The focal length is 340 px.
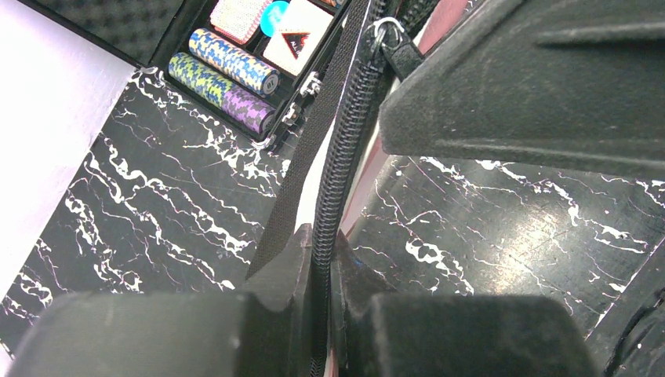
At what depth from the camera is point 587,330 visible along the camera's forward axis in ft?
1.140

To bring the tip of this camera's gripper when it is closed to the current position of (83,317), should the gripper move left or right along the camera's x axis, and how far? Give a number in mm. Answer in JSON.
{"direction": "left", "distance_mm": 21}

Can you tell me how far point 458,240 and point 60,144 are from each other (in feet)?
1.942

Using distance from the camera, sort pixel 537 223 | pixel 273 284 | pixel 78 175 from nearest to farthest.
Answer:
pixel 273 284 < pixel 537 223 < pixel 78 175

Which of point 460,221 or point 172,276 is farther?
point 172,276

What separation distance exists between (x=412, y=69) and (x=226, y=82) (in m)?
0.411

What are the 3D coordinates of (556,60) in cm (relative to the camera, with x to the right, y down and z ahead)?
(4.3, -2.5, 6.3)

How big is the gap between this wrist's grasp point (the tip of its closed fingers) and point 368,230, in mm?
276

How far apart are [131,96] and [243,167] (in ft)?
0.790

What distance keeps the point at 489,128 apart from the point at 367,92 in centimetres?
2.9

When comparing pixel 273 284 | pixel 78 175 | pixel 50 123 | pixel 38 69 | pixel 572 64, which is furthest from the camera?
pixel 78 175

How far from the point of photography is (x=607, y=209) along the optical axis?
13.82 inches

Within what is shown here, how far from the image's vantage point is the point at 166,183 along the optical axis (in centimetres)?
50.8

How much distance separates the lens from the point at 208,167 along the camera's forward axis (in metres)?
0.490

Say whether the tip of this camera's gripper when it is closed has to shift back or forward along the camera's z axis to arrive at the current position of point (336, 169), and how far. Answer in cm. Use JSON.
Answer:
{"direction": "back", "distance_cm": 5.9}

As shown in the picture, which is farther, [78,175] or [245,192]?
[78,175]

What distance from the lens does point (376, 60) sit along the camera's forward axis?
0.265 ft

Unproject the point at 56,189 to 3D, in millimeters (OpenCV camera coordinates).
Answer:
(-444, -4, 553)

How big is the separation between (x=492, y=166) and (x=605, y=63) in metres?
0.353

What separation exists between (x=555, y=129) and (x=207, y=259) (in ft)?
1.558

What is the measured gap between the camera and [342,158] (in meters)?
0.089

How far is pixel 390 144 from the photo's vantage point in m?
0.079

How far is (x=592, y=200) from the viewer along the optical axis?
1.166 feet

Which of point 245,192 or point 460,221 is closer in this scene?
point 460,221

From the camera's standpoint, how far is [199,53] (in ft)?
1.508

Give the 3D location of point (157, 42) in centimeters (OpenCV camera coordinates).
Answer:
(-23.9, -21.3, 47.7)

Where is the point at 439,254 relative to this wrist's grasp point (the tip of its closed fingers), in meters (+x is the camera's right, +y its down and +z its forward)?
(0.134, 0.054, 0.244)
